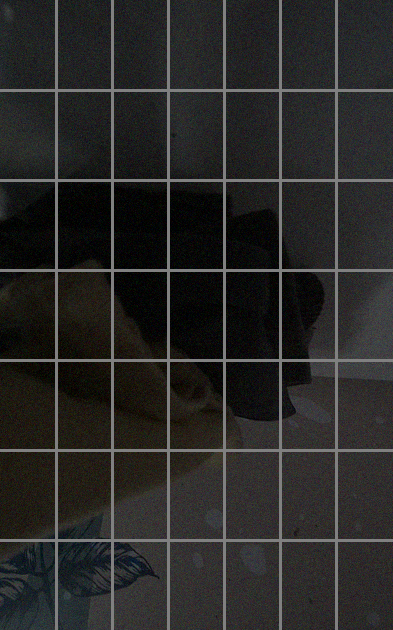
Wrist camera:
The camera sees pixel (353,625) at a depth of 39.4 centimetres.
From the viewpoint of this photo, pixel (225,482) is 45.2 centimetres away.
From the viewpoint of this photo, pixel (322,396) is 48.5 centimetres away.
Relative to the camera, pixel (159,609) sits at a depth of 40.8 centimetres.
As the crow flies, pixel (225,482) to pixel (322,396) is 18.8 centimetres.
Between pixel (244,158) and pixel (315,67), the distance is 3.0 centimetres.
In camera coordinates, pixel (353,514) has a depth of 43.1 centimetres.
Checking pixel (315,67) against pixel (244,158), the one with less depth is pixel (315,67).
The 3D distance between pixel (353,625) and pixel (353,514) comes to 11.1 centimetres.
